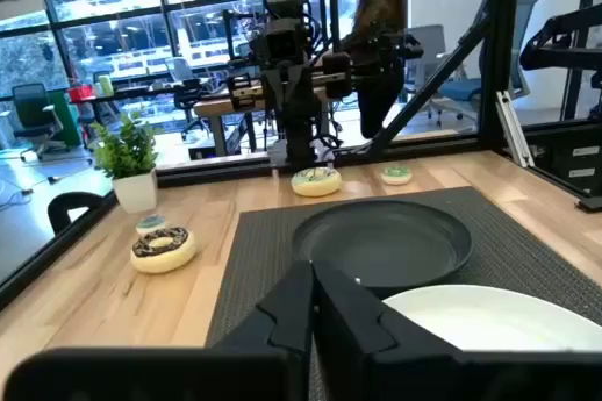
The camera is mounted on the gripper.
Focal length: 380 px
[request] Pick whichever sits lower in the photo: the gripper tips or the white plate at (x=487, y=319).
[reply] In the photo, the white plate at (x=487, y=319) appears lower than the gripper tips.
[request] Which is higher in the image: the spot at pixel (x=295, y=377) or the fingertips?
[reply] The fingertips are higher in the image.
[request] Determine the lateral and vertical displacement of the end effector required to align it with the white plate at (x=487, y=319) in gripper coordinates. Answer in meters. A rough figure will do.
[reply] Go 0.16 meters right and 0.13 meters down.
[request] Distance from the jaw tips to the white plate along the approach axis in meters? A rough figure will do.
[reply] 0.16 meters ahead.
